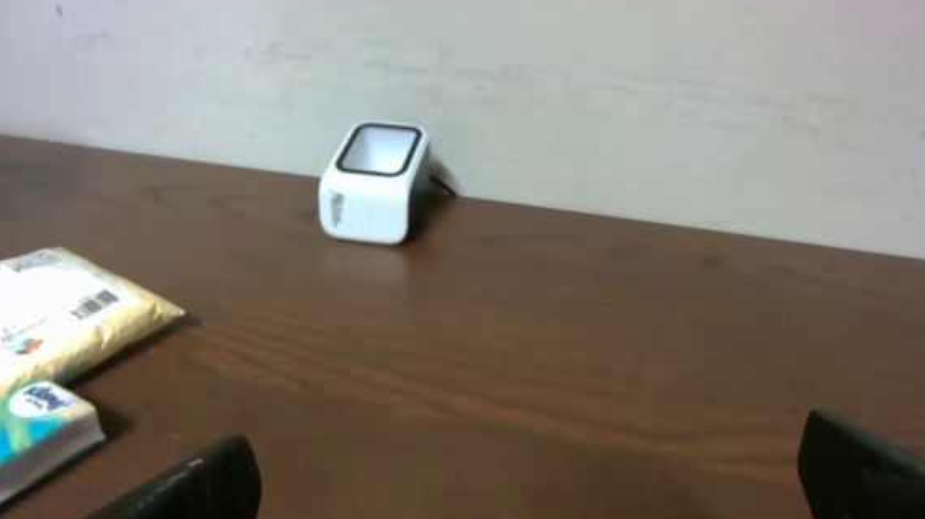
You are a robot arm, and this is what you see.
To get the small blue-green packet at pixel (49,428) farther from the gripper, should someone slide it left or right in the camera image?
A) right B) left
B)
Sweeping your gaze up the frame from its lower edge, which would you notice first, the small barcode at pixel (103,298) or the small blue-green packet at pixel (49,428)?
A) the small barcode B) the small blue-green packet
B)
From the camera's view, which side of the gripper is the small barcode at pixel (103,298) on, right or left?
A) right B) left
B)
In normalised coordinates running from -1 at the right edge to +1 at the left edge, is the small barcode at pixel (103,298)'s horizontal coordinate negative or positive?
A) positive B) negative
A)
